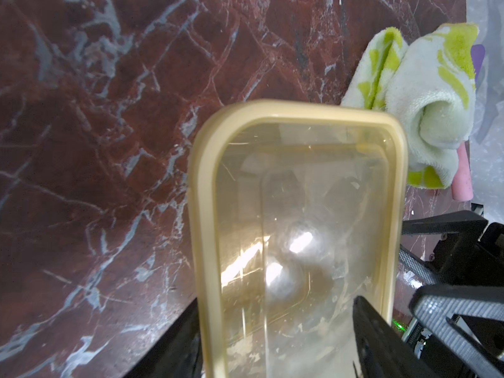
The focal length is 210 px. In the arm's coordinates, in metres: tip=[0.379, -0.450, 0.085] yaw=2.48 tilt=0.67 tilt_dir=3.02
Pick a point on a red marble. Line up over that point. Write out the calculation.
Red marble: pixel (80, 147)
Where the gripper would land: (229, 252)
Offset right in the picture ≈ -0.071 m
Offset up in the picture ≈ 0.067 m
Picture right, in the arm's axes = (cos(yaw), sin(yaw)) = (cos(2.48), sin(2.48)) = (-0.789, 0.614)
Picture up, in the arm's axes = (-sin(yaw), cos(yaw)) = (-0.614, -0.789)
Move = offset right · picture right + offset up · picture up = -0.071 · (-0.789, 0.614) + 0.067 · (-0.614, -0.789) = (0.015, -0.096) m
Goal = tip + move = (0.379, -0.450) + (0.015, -0.096) = (0.394, -0.546) m
Length of the move = √(0.015² + (-0.096)²) = 0.097 m
Lined up before moving (within 0.02 m)? 0.097 ≥ 0.02, so no
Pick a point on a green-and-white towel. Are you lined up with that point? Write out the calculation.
Green-and-white towel: pixel (434, 97)
Where the gripper would land: (229, 252)
Offset right in the picture ≈ 0.124 m
Offset up in the picture ≈ 0.100 m
Picture right, in the arm's axes = (cos(yaw), sin(yaw)) = (cos(2.48), sin(2.48)) = (-0.789, 0.614)
Picture up, in the arm's axes = (-sin(yaw), cos(yaw)) = (-0.614, -0.789)
Move = offset right · picture right + offset up · picture up = 0.124 · (-0.789, 0.614) + 0.100 · (-0.614, -0.789) = (-0.159, -0.003) m
Goal = tip + move = (0.379, -0.450) + (-0.159, -0.003) = (0.220, -0.453) m
Length of the move = √((-0.159)² + (-0.003)²) = 0.159 m
Lined up (within 0.02 m)? 0.159 ≥ 0.02, so no
